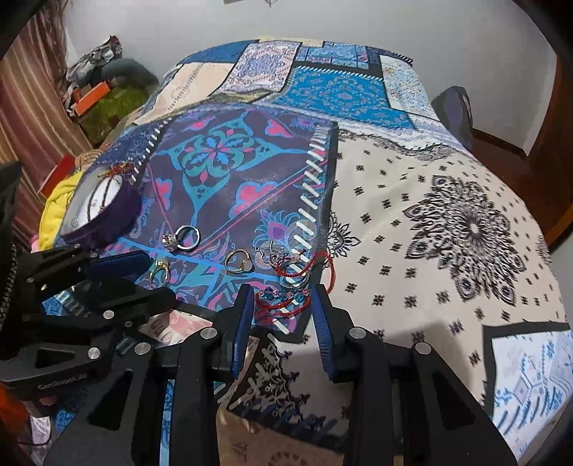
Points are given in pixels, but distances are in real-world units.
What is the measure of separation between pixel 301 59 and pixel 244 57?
177 millimetres

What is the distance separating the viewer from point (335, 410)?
69 mm

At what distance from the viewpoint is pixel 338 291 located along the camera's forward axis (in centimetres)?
12.3

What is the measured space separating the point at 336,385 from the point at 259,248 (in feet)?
0.34

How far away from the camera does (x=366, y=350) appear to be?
6.5 centimetres

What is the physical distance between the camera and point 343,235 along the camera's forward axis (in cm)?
14.6

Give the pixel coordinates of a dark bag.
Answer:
(455, 111)

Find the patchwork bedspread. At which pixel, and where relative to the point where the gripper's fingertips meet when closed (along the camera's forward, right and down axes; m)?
[447,214], offset (-0.021, 0.103, -0.050)

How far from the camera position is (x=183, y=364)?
58 mm

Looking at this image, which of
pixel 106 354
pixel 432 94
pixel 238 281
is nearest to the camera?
pixel 106 354

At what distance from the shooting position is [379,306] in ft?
0.33

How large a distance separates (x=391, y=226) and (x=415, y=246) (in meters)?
0.03

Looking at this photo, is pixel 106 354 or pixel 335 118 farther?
pixel 335 118

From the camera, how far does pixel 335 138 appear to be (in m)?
0.18

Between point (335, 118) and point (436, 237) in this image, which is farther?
point (335, 118)

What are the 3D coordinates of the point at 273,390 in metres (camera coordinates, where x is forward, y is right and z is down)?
(0.092, -0.003, 0.077)

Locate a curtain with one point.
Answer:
(32, 107)

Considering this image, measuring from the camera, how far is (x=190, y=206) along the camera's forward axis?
0.578ft

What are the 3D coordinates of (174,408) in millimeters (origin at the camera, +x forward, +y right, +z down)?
(42, -28, 47)

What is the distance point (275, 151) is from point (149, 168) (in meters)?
0.14
